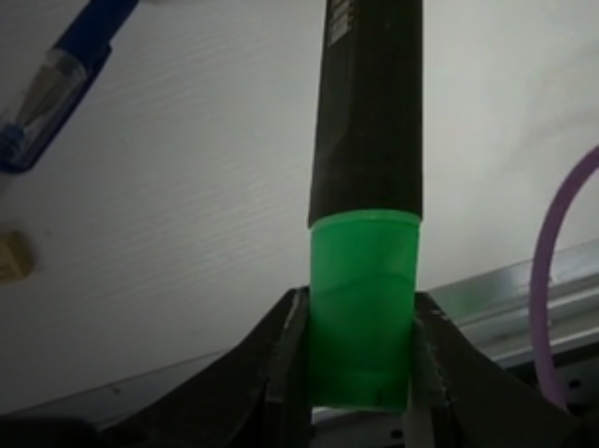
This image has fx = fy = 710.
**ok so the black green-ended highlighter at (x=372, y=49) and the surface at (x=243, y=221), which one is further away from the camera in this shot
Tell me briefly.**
The surface at (x=243, y=221) is further away.

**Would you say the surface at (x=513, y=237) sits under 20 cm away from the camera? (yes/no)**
no

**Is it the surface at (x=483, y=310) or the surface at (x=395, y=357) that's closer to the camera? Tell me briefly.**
The surface at (x=395, y=357) sits closer.

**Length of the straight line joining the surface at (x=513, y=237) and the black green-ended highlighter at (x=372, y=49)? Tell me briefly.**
23.1 cm

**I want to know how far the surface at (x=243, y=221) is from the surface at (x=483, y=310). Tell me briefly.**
Just about 13.4 cm.

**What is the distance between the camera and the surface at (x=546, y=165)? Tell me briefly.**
About 31.7 cm.

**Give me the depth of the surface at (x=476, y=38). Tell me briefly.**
Close to 29.2 cm.

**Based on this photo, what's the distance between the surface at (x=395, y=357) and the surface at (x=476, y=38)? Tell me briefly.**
My estimate is 21.1 cm.

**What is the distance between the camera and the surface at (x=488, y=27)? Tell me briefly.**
It's 29.0 cm away.

